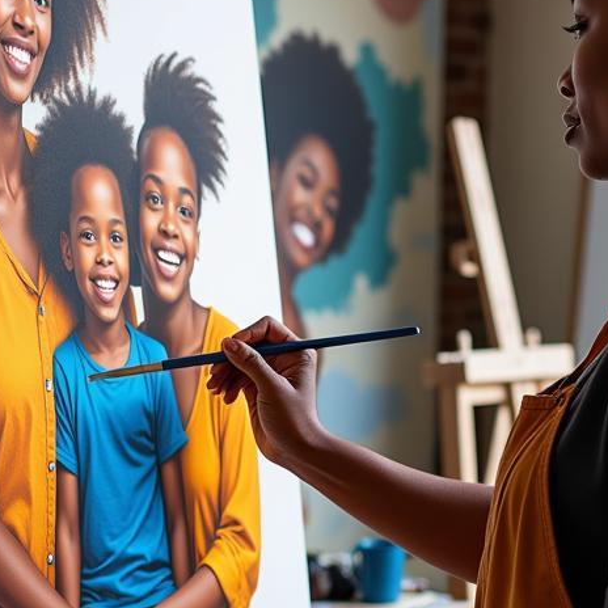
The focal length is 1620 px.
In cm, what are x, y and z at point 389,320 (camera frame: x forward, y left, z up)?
(475, -25, -5)

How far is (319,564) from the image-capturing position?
131 inches

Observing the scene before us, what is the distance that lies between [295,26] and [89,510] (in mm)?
2868

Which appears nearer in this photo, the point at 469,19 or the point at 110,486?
the point at 110,486

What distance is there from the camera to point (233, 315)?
1938 millimetres

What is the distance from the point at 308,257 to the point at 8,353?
2855mm

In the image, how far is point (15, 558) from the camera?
5.25 feet

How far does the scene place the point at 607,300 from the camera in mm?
4676

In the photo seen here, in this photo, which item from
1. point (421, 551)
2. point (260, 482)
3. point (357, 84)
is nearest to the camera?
point (421, 551)

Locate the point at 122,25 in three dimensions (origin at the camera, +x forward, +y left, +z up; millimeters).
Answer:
(1819, 202, 310)

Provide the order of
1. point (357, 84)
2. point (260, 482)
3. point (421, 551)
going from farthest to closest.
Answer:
point (357, 84), point (260, 482), point (421, 551)

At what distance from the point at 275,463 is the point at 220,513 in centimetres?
17

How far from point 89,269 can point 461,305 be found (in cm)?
341

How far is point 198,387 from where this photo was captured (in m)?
1.86

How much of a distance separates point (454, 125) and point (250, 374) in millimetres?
1979

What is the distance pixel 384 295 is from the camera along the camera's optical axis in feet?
15.4

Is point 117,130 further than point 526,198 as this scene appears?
No

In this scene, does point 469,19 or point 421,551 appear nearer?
point 421,551

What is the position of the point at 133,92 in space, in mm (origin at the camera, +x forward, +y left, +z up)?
(1826, 191, 237)

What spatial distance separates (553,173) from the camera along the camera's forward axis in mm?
5059

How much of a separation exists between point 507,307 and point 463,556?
6.48ft

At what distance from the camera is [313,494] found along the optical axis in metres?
4.30

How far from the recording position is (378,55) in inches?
183
